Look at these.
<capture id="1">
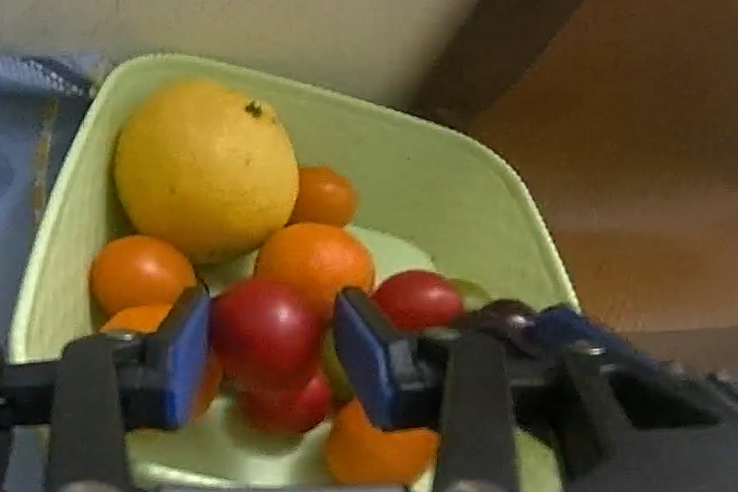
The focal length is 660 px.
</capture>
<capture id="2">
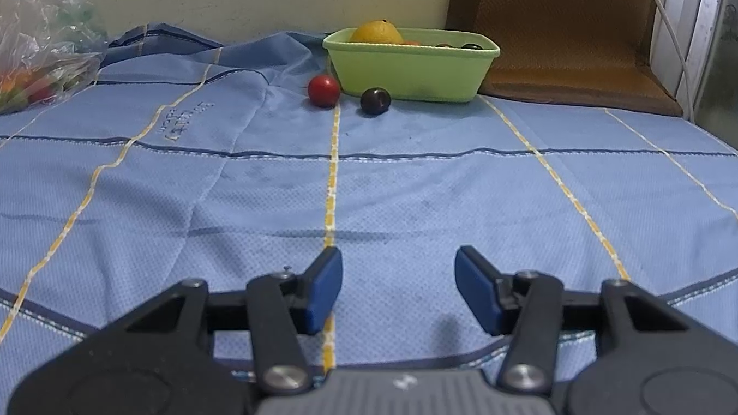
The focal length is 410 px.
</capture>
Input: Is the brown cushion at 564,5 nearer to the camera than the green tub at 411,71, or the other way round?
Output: It's the green tub.
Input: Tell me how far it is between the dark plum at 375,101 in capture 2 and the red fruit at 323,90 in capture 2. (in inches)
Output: They're about 1.8 in apart.
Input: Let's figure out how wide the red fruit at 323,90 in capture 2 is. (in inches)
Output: 1.2 in wide.
